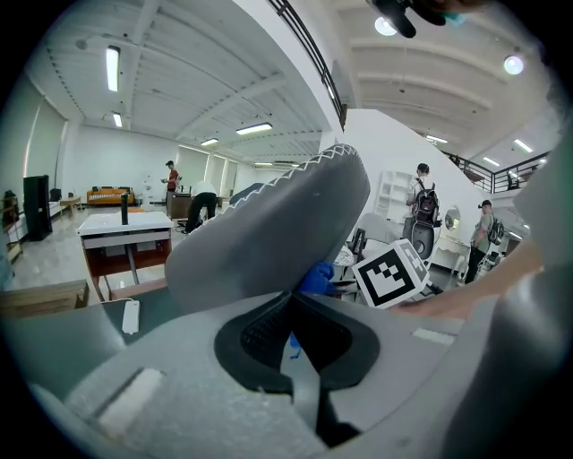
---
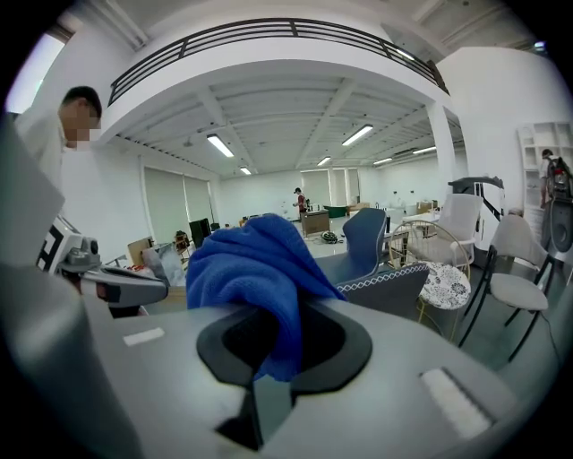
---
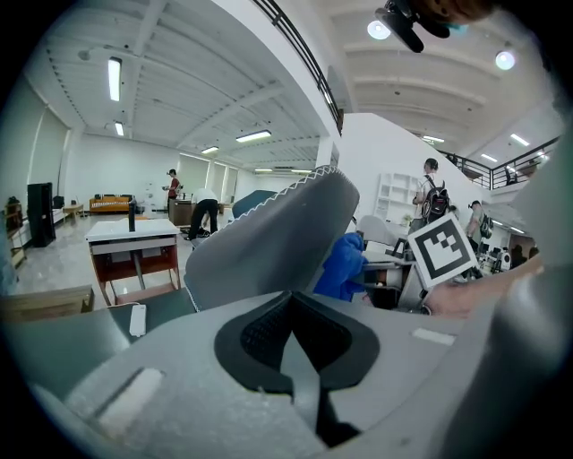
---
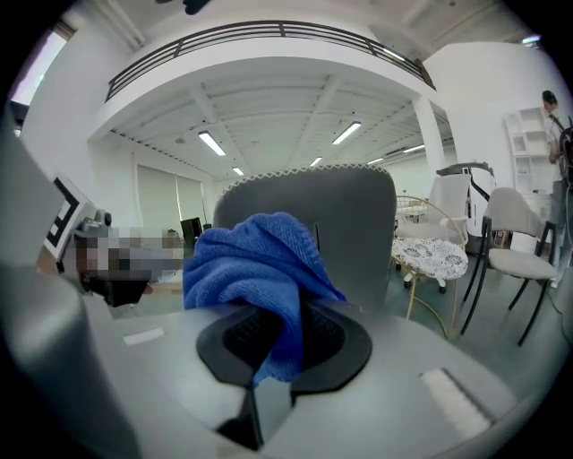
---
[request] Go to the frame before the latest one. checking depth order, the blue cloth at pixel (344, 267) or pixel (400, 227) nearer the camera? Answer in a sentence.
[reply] Of the blue cloth at pixel (344, 267) and pixel (400, 227), nearest the camera position is the blue cloth at pixel (344, 267).
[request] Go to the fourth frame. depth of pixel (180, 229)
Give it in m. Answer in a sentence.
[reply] The camera is separated from pixel (180, 229) by 3.67 meters.
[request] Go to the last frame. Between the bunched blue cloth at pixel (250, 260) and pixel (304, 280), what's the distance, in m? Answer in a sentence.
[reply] A string stretched from the bunched blue cloth at pixel (250, 260) to pixel (304, 280) would measure 0.04 meters.
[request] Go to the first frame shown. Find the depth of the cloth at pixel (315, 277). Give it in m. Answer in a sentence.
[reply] From the lens, the cloth at pixel (315, 277) is about 0.22 meters away.
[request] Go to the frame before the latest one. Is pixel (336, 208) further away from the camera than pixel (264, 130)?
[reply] No
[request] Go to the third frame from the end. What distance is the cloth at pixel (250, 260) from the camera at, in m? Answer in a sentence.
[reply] Seen from the camera, the cloth at pixel (250, 260) lies at a depth of 0.09 meters.
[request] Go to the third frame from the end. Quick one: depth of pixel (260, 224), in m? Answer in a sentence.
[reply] The range from the camera to pixel (260, 224) is 0.10 meters.
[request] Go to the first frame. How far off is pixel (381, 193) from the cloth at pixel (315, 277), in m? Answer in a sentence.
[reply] The distance from the cloth at pixel (315, 277) to pixel (381, 193) is 3.35 meters.
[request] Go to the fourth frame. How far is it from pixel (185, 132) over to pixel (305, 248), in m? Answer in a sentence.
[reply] Measured in 3D, the distance from pixel (185, 132) to pixel (305, 248) is 3.53 meters.
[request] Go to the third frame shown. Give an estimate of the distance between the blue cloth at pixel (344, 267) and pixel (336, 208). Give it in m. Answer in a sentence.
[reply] Measured point to point, the blue cloth at pixel (344, 267) and pixel (336, 208) are 0.09 meters apart.
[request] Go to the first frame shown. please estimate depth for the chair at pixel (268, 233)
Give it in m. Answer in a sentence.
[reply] The image puts the chair at pixel (268, 233) at a depth of 0.10 meters.
